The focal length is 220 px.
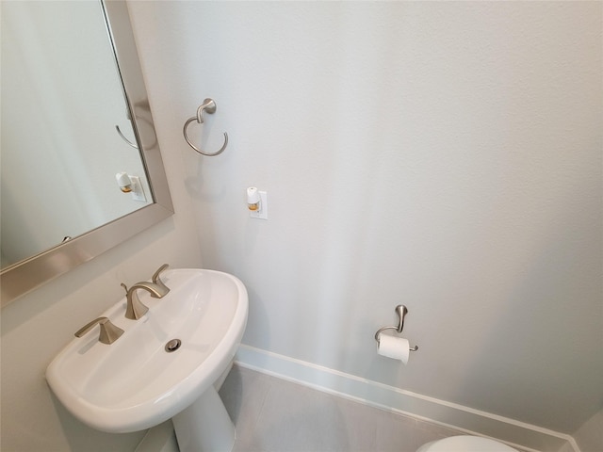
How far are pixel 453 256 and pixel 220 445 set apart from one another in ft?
4.01

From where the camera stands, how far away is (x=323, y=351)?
112cm

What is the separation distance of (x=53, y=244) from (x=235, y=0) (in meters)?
0.81

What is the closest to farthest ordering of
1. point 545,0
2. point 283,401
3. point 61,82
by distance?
point 545,0 → point 61,82 → point 283,401

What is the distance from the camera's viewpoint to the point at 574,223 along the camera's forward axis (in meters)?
0.62

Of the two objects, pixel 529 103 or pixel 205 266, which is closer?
pixel 529 103

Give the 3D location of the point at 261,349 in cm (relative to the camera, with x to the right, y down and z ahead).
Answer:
(-23, 71, 126)

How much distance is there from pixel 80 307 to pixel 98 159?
432 mm

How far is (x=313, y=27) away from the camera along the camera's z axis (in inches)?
23.5

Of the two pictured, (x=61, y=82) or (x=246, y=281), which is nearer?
(x=61, y=82)

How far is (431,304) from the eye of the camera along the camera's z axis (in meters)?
0.84

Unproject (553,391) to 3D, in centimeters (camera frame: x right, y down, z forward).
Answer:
(98, 65, 86)

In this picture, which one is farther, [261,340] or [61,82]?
[261,340]

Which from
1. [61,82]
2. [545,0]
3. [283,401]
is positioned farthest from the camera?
[283,401]

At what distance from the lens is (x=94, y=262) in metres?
0.63

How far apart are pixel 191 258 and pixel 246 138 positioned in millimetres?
620

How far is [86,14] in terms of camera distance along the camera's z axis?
596 mm

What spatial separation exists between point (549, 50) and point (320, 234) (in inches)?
29.0

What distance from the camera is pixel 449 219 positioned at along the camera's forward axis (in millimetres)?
702

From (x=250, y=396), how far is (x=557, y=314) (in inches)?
54.2

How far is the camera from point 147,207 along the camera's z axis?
0.76m

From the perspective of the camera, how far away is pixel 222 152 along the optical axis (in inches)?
32.4

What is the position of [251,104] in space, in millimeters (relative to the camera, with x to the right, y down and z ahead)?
(-165, -399, 721)
